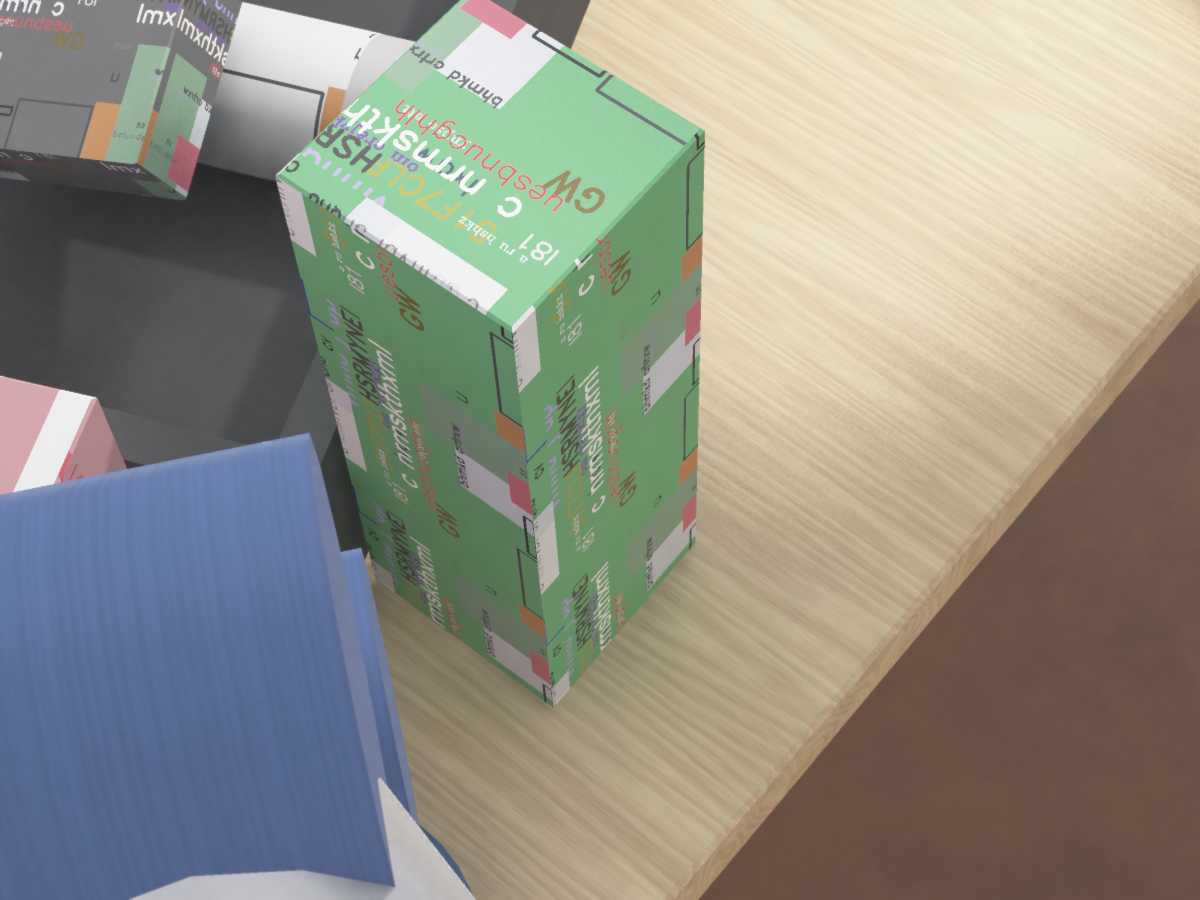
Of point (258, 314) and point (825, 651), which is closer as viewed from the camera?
point (825, 651)

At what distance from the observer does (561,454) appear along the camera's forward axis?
54.7 centimetres

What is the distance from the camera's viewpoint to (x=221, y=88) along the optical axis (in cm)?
71.0

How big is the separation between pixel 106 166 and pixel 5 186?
0.096 metres

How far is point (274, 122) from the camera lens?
70.9 cm

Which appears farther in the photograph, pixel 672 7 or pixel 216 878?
pixel 672 7

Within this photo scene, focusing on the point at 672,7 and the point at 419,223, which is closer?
the point at 419,223

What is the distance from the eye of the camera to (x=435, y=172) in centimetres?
50.4

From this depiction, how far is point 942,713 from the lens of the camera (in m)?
1.309

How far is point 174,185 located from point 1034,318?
0.271m

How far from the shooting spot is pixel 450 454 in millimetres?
561

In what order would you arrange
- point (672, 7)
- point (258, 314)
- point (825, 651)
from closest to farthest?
point (825, 651) → point (258, 314) → point (672, 7)

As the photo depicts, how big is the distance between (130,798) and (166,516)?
0.124 feet

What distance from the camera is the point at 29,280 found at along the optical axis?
73.3 cm

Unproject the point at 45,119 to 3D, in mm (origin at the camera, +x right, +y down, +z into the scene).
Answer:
(-166, -99, 678)

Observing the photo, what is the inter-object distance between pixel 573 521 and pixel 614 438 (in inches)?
1.00

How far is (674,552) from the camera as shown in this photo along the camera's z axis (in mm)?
670

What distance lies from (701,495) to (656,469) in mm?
80

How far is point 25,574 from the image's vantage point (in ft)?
0.965

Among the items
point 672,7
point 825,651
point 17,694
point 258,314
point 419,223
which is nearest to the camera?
point 17,694

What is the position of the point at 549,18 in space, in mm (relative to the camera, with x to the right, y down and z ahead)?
(-16, -141, 739)

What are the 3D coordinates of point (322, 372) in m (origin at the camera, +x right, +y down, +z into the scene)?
(-0.077, -0.021, 0.628)

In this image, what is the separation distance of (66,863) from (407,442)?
291mm
